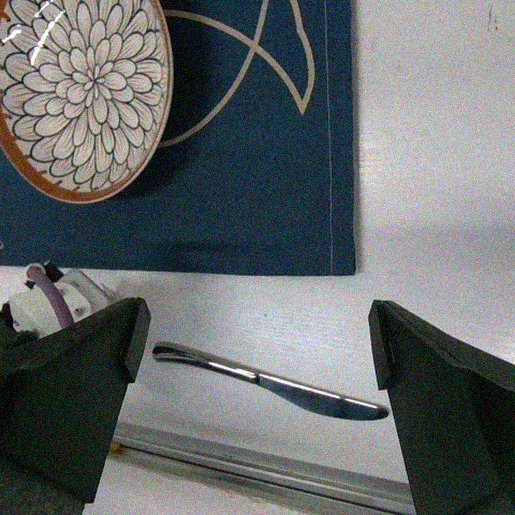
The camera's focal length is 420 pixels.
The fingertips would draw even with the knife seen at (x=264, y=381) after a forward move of 0.070 m.
